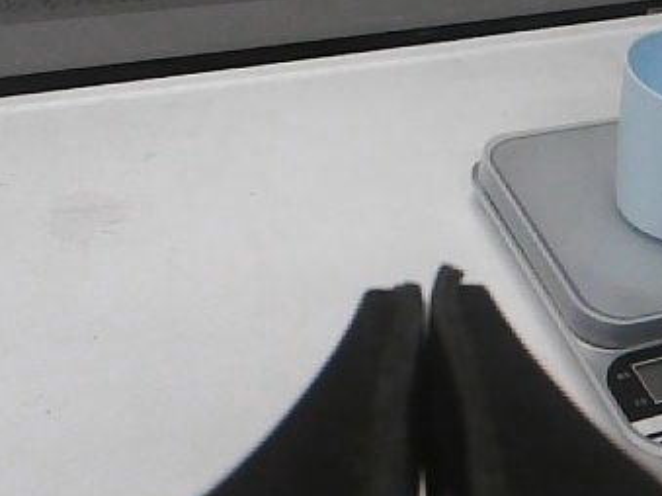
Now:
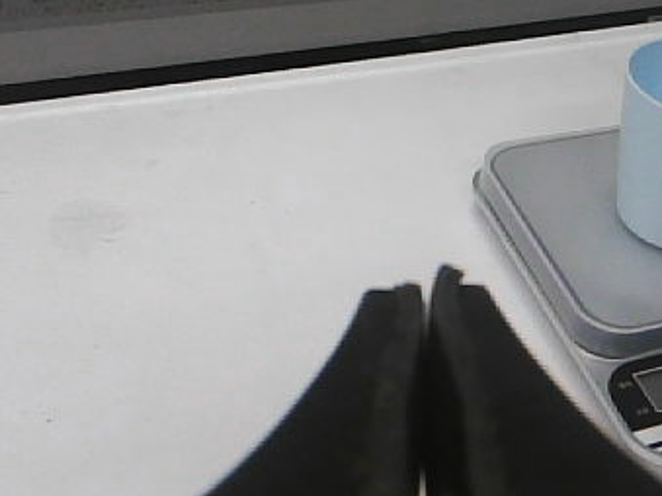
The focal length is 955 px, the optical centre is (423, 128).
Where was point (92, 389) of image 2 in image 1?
[91, 380]
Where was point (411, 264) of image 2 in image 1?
[410, 259]
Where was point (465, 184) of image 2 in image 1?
[464, 176]
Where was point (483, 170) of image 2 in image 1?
[482, 162]
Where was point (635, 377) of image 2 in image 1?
[634, 368]
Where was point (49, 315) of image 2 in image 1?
[48, 307]
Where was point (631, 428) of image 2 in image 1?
[630, 419]
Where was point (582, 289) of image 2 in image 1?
[581, 281]
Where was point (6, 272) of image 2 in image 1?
[5, 264]
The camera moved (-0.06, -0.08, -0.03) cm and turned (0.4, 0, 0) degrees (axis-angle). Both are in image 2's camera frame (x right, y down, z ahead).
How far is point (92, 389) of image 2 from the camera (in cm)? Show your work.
Same point in image 1: (91, 380)
Lens distortion: small
Corrected for the turn = (91, 380) rotated by (-0.4, 0, 0) degrees = (90, 387)
Disparity in x = 90 - 92 = -2 px, too small to triangulate
Depth: about 41.8 cm
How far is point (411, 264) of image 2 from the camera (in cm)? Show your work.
Same point in image 1: (410, 259)
Lens distortion: small
Corrected for the turn = (410, 259) rotated by (-0.4, 0, 0) degrees = (410, 266)
Disparity in y = 266 - 264 = 2 px, too small to triangulate
Depth: about 49.6 cm
